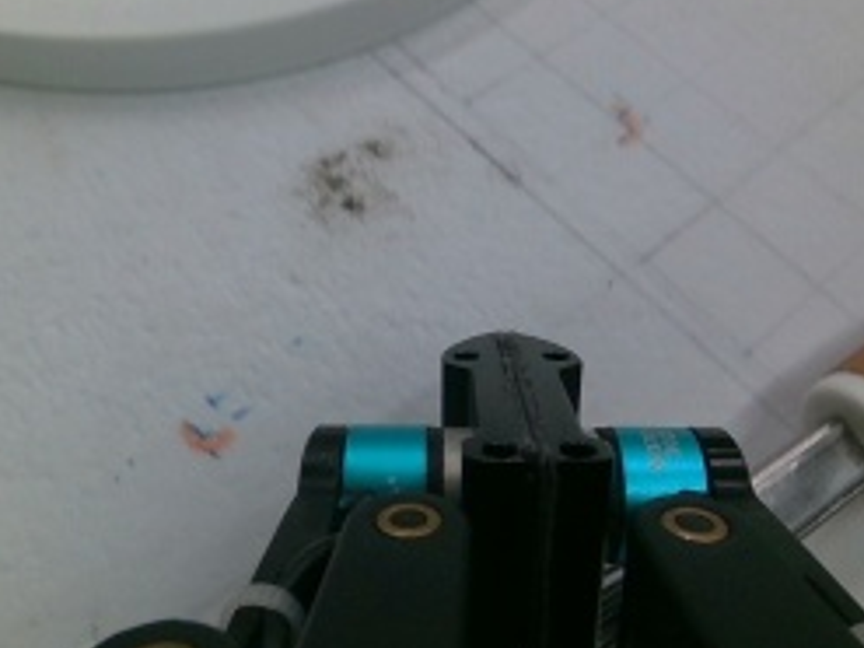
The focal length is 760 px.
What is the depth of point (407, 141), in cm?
14.5
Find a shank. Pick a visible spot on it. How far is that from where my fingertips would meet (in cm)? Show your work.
Where the fingertips would meet: at (495, 414), depth ≈ 11.4 cm
Shank: at (809, 467), depth ≈ 11.9 cm
Ahead = object depth − fingertip depth = 11.9 − 11.4 = 0.5 cm
Right of the fingertips ≈ 5.0 cm
Down from the fingertips ≈ 0.9 cm
Distance = √(ahead² + right² + down²) = √(0.5² + 5.0² + 0.9²) = 5.1 cm
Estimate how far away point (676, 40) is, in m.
0.159
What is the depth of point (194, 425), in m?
0.118
